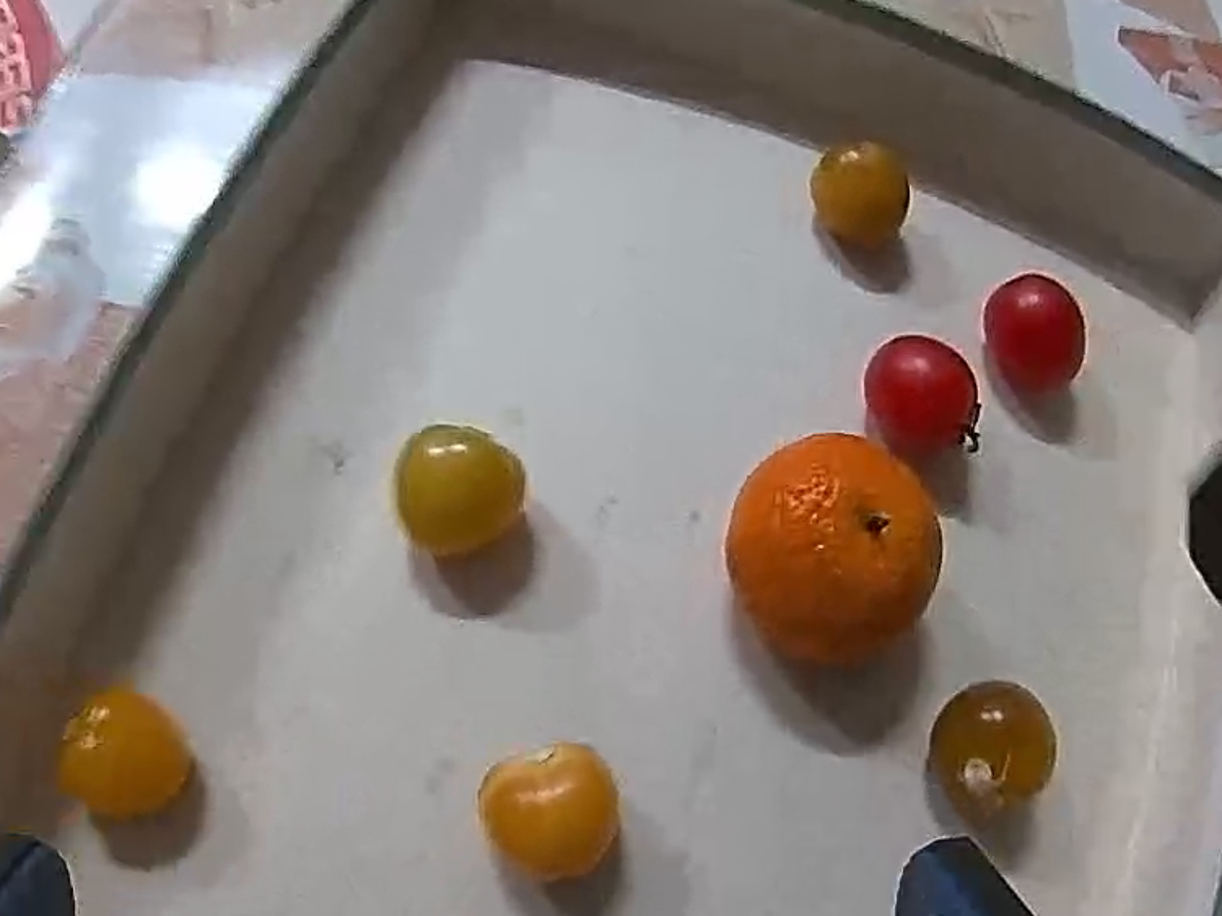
Query: If I push the large orange seen at (830, 534) from its right side, will it move away from the centre or toward the centre of the photo? Format: JSON
Result: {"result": "toward the centre"}
Query: If you read the photo like a line of Hebrew text, does the large orange seen at (830, 534) come after or before the middle? Format: JSON
Result: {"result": "before"}
